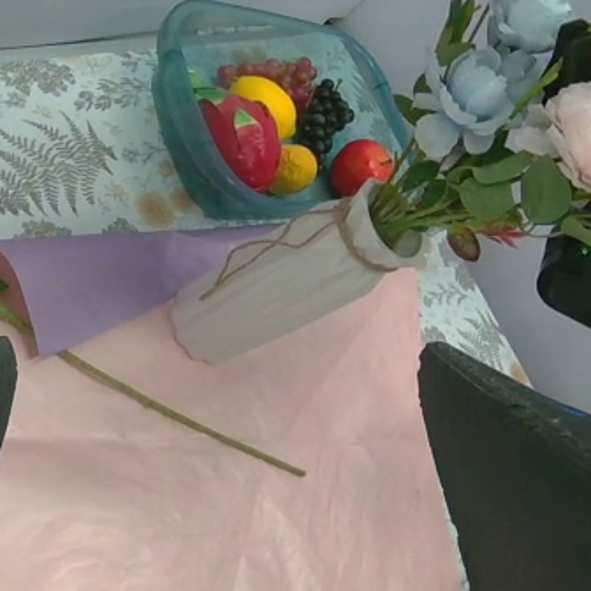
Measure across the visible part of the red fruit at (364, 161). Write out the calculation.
Real size ≈ 7.8 cm
Endpoints: (330, 178), (387, 151)
Size in the image = √((387 - 330)² + (178 - 151)²) = 63 px
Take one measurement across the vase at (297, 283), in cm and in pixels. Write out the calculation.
Real size ≈ 7.9 cm
Endpoints: (272, 233), (315, 319)
Size in the image = √((315 - 272)² + (319 - 233)²) = 96 px
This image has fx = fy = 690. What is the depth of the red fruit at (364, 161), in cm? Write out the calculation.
Depth = focal length · real size / size in the image = 690 · 7.8 / 63 = 85.4 cm
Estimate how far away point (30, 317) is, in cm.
52.6
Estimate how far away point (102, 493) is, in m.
0.540
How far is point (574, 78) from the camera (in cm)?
39.7
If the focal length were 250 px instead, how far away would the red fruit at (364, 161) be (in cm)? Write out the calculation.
Depth = focal length · real size / size in the image = 250 · 7.8 / 63 = 31.0 cm
